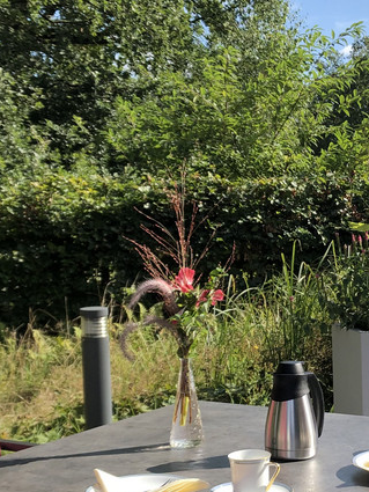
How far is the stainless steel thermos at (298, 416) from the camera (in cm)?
172.3
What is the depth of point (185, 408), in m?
1.869
